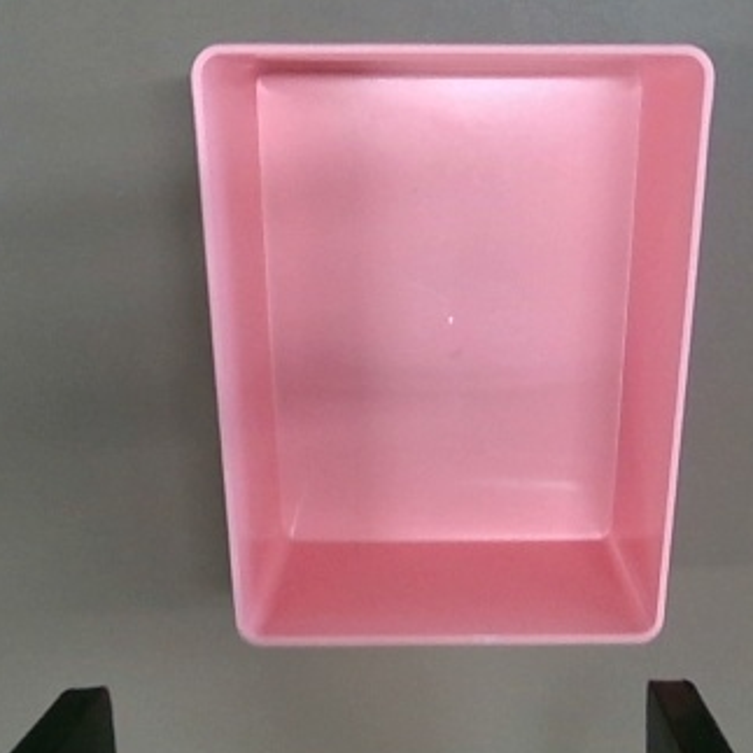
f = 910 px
**Shift needed to aim at the pink bin at pixel <453, 231>, excluding any forward motion, in centimetres? Just the number. Positive means right and up.**
[2.1, 9.7]

**Along the gripper's forward direction, how far do the fingertips have left to the pink bin at pixel <453, 231>, in centimetres? Just the number.**
38.5

